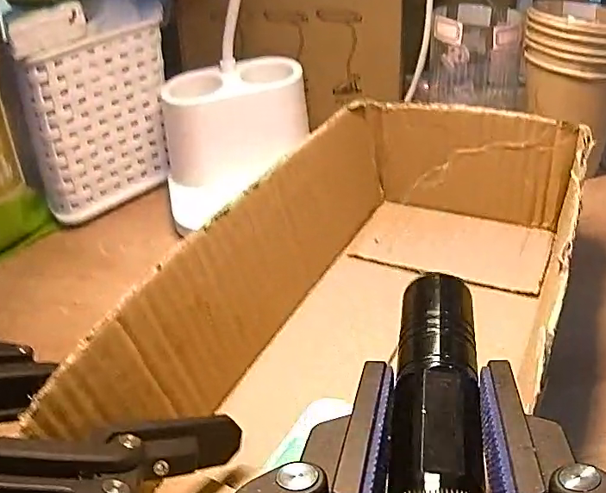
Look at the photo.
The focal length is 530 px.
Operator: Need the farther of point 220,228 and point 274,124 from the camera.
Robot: point 274,124
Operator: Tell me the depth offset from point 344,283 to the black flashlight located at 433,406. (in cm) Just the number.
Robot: -15.8
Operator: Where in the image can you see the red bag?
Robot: Not in view
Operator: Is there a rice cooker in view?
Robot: No
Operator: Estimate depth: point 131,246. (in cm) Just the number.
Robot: 31.4
